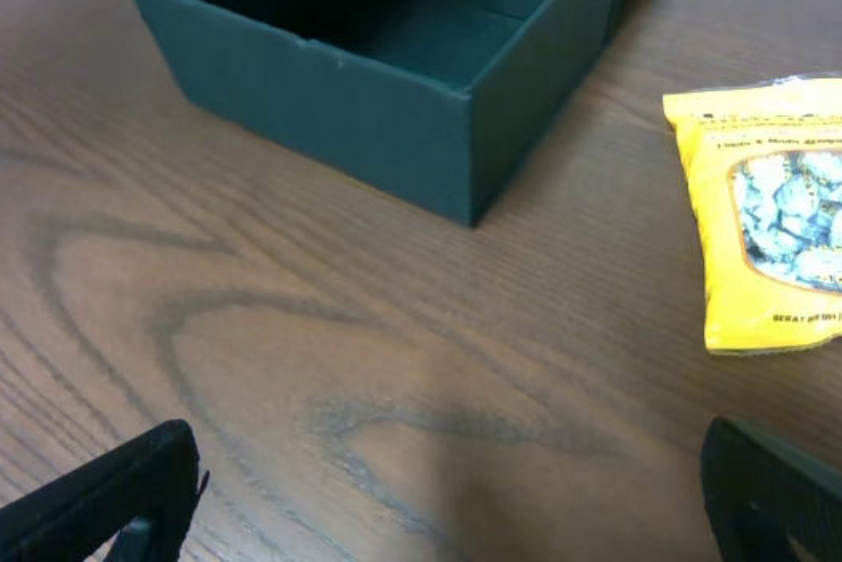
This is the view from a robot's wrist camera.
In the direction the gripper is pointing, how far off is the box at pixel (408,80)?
14.5 centimeters
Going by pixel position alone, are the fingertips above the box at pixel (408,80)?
no
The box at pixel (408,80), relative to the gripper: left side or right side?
left
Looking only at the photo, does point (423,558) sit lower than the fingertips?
yes
